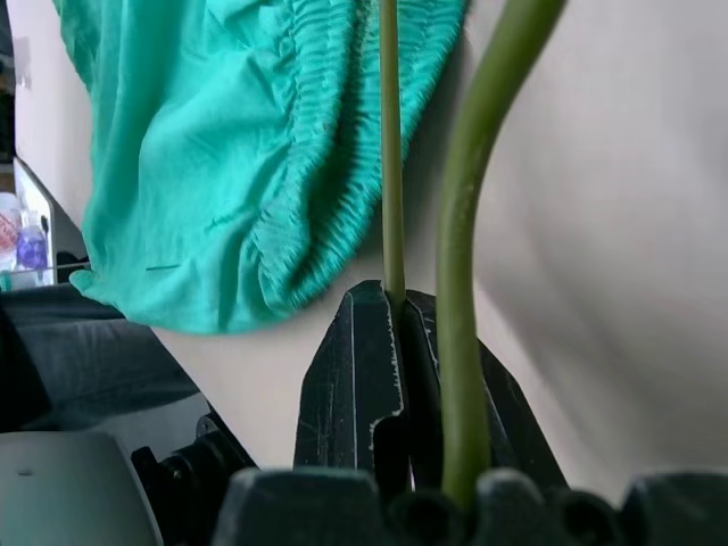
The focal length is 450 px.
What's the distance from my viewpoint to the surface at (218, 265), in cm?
18.7 cm
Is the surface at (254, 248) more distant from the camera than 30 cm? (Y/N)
N
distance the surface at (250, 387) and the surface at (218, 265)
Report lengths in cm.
6.2 cm
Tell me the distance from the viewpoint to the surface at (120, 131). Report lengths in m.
0.253 m
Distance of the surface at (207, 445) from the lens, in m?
0.389 m
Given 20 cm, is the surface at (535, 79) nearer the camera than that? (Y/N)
Y
